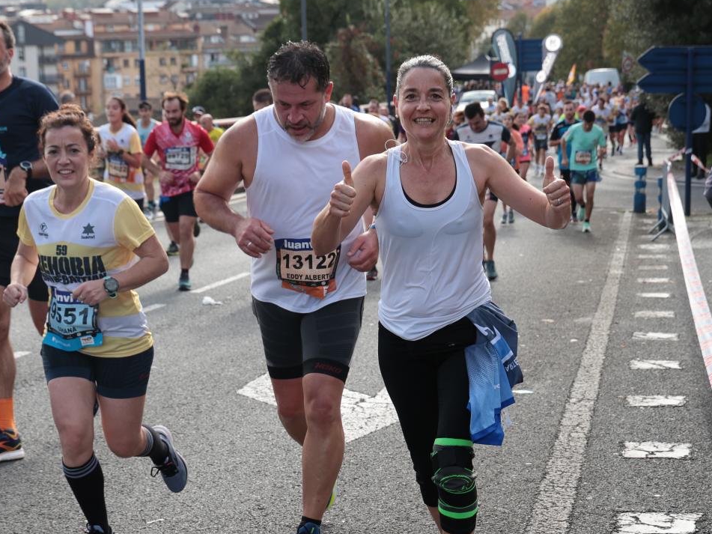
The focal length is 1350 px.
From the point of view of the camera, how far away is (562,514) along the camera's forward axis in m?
5.56

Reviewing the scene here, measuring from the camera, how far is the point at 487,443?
13.9ft

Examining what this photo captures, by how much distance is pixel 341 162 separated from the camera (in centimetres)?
496

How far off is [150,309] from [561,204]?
318 inches

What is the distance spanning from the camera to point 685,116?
818 inches

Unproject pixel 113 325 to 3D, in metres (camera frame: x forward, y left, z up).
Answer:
(5.09, 0.92, -0.22)

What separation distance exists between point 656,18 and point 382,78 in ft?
113

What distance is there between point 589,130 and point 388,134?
46.3 ft

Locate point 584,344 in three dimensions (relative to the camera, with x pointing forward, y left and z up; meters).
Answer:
(9.79, -1.64, -0.55)

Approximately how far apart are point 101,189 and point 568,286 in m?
8.50

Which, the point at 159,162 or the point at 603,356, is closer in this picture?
the point at 603,356

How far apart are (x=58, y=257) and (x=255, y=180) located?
0.81 m

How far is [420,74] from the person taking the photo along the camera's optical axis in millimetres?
4333

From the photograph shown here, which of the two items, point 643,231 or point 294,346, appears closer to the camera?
point 294,346

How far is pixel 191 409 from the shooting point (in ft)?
25.6

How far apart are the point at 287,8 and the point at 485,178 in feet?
244

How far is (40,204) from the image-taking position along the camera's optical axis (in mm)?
5229

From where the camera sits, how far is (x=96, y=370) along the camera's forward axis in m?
5.08

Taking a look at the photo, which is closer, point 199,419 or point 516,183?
point 516,183

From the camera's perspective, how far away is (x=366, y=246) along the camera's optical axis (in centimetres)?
485

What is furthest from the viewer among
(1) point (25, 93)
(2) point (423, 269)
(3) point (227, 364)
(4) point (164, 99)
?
(4) point (164, 99)

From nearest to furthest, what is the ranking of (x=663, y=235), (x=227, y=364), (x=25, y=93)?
(x=25, y=93) → (x=227, y=364) → (x=663, y=235)

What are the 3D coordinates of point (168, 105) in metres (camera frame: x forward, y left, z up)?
(14.64, 2.03, 1.75)
